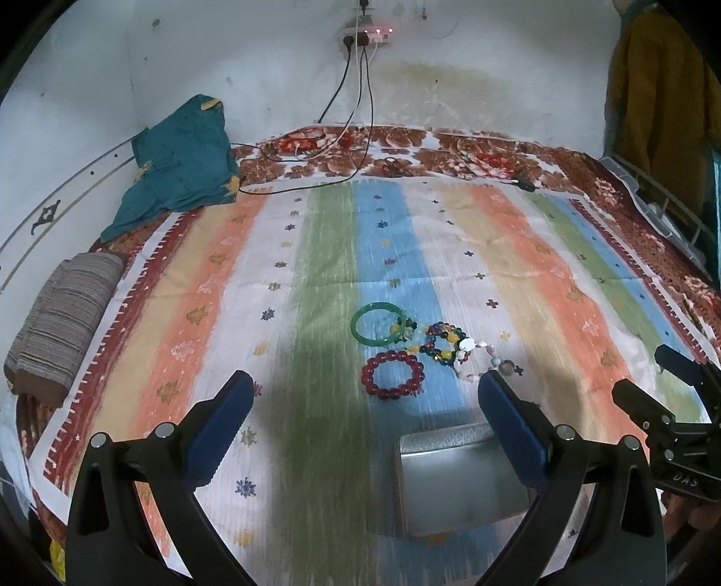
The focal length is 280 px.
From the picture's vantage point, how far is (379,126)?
873 millimetres

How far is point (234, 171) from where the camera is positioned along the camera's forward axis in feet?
2.423

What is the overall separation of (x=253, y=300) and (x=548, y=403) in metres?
0.436

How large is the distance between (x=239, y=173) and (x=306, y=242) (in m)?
0.474

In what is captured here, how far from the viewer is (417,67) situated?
713 mm

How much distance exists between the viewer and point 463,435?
0.754ft

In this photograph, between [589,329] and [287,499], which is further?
[589,329]

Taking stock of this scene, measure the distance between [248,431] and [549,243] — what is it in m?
0.659

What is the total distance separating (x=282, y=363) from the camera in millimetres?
322

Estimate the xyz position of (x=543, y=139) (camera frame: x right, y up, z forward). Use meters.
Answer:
(0.767, 0.681, 0.870)

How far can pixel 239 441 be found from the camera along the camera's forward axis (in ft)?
0.813

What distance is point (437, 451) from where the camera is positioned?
0.790 feet

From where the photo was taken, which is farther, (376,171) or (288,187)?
(376,171)

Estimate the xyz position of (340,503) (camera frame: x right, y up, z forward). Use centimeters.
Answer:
(-2.4, -19.5, 20.9)

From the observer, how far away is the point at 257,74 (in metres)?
0.695

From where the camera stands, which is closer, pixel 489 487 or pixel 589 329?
pixel 489 487

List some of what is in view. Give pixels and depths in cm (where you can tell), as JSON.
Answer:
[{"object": "pale bead strand", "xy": [485, 360]}, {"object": "multicolored bead bracelet", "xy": [444, 343]}, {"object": "red bead bracelet", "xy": [393, 375]}, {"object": "green bangle", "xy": [377, 322]}, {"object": "striped cloth", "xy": [315, 252], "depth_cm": 48.4}]

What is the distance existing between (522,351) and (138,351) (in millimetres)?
573
